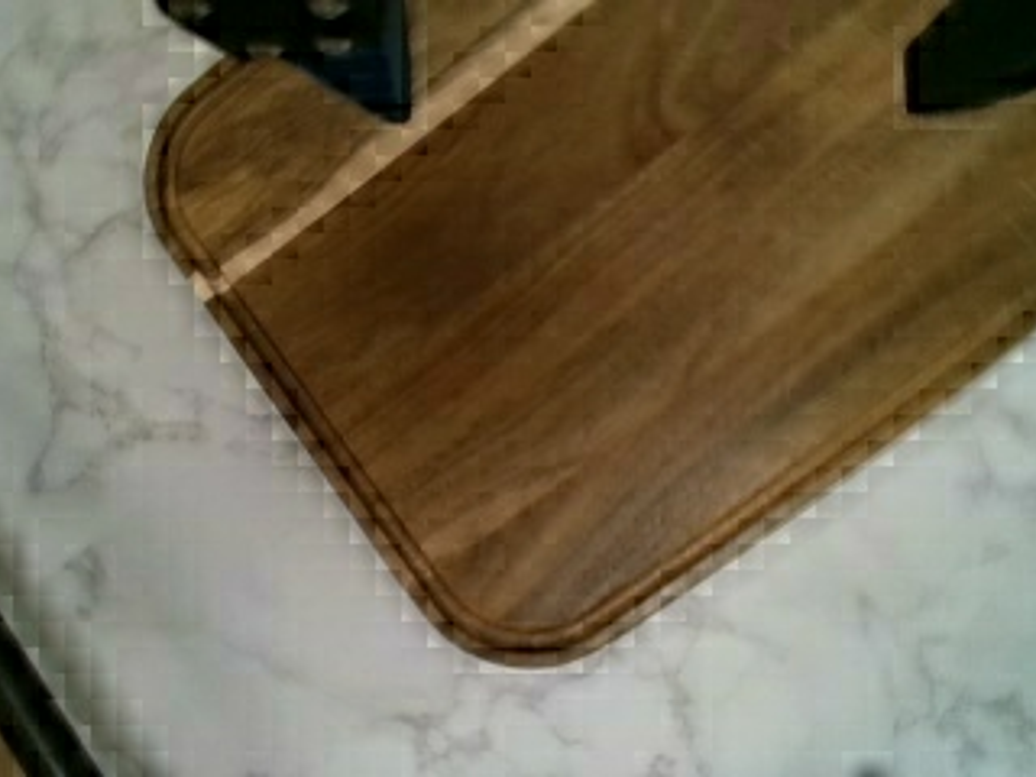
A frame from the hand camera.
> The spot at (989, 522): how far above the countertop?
0.000 m.
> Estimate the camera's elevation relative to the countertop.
0.438 m.
